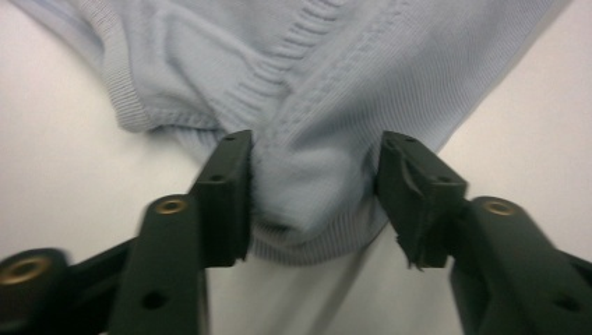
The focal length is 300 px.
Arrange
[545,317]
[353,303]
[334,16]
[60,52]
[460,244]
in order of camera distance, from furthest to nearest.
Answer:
[60,52] → [334,16] → [353,303] → [460,244] → [545,317]

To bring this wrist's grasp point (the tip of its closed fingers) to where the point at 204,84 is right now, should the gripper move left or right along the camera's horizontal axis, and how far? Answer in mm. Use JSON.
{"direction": "left", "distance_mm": 43}

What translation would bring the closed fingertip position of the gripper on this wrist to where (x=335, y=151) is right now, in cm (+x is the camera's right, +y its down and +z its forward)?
(0.8, -0.1, -0.9)

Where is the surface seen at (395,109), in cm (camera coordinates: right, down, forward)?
(3.8, -2.2, 11.4)

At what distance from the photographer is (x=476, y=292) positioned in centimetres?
6.4

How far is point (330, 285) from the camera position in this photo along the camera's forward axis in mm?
98

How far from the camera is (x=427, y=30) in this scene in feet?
0.37

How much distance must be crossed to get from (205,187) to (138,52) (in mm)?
100

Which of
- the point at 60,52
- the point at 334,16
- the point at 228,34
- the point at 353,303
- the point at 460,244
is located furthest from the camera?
the point at 60,52

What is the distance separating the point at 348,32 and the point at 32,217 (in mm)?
144

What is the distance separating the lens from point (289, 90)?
0.11 meters

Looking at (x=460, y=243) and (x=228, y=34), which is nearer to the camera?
(x=460, y=243)

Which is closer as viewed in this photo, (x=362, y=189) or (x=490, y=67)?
(x=362, y=189)

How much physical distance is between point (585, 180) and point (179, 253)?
5.20 inches

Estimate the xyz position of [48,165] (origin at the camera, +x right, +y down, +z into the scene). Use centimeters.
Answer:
(-10.9, -0.1, 13.2)

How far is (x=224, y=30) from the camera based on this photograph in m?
0.15

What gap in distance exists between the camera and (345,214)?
3.69 inches

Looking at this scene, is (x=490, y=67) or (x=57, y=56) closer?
(x=490, y=67)

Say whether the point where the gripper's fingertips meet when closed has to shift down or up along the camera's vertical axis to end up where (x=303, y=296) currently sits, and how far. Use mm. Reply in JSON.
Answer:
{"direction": "down", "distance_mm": 46}

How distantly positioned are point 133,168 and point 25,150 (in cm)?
5.6

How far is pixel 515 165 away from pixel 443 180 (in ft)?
0.19

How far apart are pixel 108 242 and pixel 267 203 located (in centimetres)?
6.4

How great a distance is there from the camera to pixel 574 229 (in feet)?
0.32

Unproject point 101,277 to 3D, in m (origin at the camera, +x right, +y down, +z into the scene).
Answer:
(-0.041, 0.023, 0.063)

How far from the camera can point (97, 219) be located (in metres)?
0.12

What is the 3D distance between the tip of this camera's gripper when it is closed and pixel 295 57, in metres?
0.04

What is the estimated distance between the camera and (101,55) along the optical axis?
15.0cm
